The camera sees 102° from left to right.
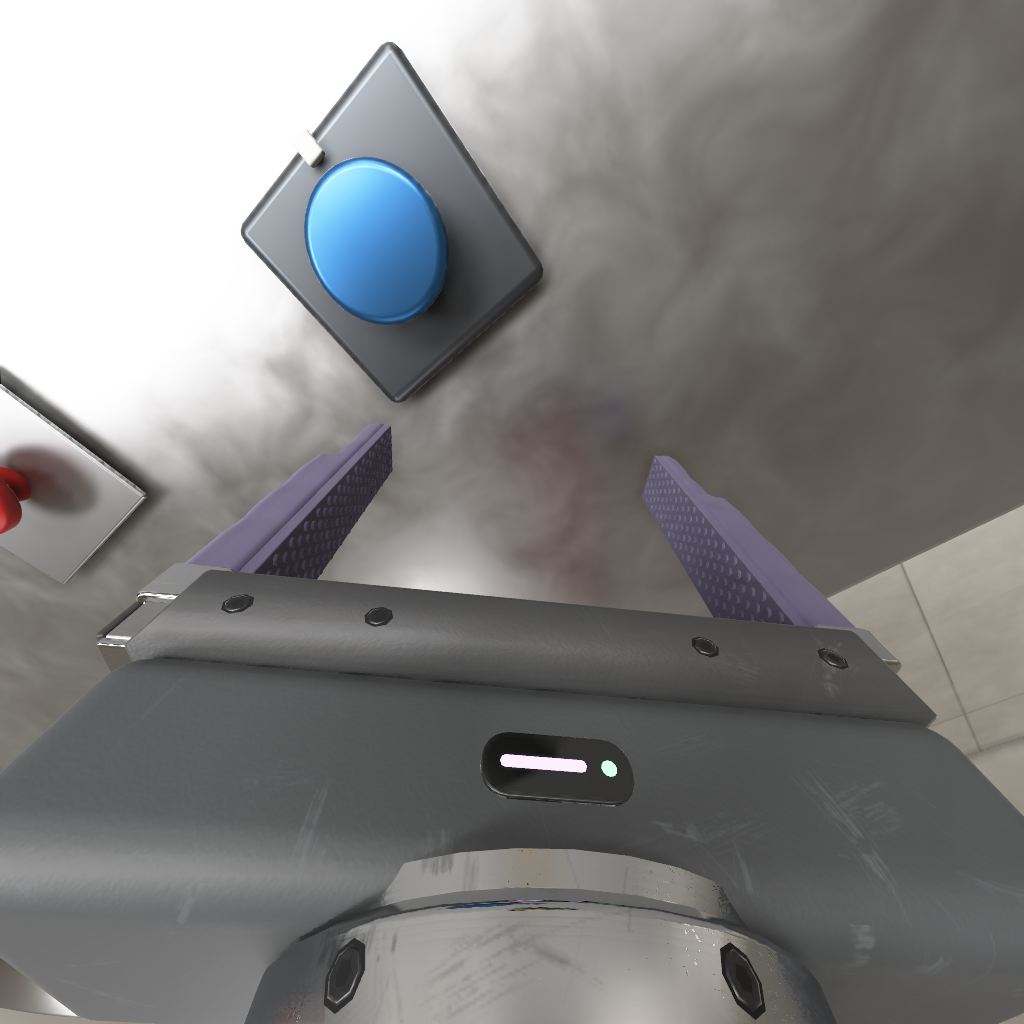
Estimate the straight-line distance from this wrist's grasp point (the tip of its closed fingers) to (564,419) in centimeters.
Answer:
4.3

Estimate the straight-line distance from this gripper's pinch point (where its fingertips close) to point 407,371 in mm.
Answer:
73

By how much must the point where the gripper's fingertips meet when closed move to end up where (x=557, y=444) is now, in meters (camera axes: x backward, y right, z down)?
(-0.029, 0.021, -0.014)

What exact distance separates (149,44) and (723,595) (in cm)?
29.8

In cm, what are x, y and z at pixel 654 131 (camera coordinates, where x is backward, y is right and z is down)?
(-17.2, 5.9, -15.9)

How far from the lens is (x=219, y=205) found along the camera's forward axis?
0.607 ft

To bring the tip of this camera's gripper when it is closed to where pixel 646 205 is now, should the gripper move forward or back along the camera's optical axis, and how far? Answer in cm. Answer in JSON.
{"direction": "back", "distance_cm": 2.3}

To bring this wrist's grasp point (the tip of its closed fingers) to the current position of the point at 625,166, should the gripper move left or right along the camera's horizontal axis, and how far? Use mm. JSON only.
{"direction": "right", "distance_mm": 44}

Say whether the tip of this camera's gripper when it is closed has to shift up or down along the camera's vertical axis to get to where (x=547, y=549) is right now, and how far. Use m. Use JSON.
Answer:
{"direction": "down", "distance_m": 0.049}

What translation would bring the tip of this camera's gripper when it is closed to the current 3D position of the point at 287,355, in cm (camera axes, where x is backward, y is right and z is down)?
(-0.8, -12.2, -5.7)

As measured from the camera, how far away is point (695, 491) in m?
0.166

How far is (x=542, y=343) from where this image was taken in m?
0.211

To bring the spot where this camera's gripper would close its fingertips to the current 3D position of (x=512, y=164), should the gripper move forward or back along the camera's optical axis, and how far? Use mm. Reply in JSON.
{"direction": "back", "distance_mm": 30}

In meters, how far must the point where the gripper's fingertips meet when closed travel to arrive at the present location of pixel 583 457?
0.050

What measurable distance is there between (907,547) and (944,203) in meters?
0.192

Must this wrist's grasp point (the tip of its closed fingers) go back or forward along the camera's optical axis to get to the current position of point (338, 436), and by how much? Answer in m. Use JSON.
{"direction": "forward", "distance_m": 0.029}

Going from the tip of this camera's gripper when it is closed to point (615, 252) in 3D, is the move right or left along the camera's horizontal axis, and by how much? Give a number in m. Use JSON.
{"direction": "right", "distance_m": 0.044}

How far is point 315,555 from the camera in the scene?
127mm

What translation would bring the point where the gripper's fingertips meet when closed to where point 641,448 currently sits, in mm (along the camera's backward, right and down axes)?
(-30, 70, -12)

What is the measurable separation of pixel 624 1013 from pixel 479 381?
22.0cm
